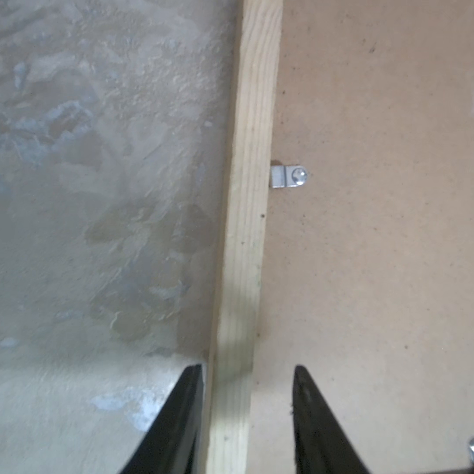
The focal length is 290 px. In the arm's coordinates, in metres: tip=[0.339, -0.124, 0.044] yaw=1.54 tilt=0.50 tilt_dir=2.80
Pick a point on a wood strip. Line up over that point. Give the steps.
Wood strip: at (225, 430)
Going straight down, the gripper lands at: (239, 368)
Gap right in the image ≈ -0.004 m
Gap up in the image ≈ -0.019 m
Image right, in the arm's axes = (cos(yaw), sin(yaw)) = (cos(1.54), sin(1.54)) = (0.031, 1.000)
Image up, in the arm's axes = (-sin(yaw), cos(yaw)) = (-1.000, 0.031)
Move = gap right × image right + gap up × image up = -0.004 × (0.031, 1.000) + (-0.019) × (-1.000, 0.031) = (0.019, -0.005) m
Target = tip + move = (0.339, -0.124) + (0.019, -0.005) = (0.358, -0.129) m
Distance to move = √(0.019² + (-0.005)²) = 0.01965 m
Lined up already (within 0.02 m)? 0.01965 < 0.02, so yes
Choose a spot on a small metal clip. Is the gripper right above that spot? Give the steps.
Small metal clip: at (289, 176)
Going straight down, the gripper lands at: (239, 368)
Gap right in the image ≈ 0.023 m
Gap up in the image ≈ 0.067 m
Image right, in the arm's axes = (cos(yaw), sin(yaw)) = (cos(1.54), sin(1.54)) = (0.031, 1.000)
Image up, in the arm's axes = (-sin(yaw), cos(yaw)) = (-1.000, 0.031)
Move = gap right × image right + gap up × image up = 0.023 × (0.031, 1.000) + 0.067 × (-1.000, 0.031) = (-0.066, 0.025) m
Target = tip + move = (0.339, -0.124) + (-0.066, 0.025) = (0.273, -0.099) m
Distance to move = √((-0.066)² + 0.025²) = 0.071 m
Lined up (within 0.02 m)? 0.071 ≥ 0.02, so no
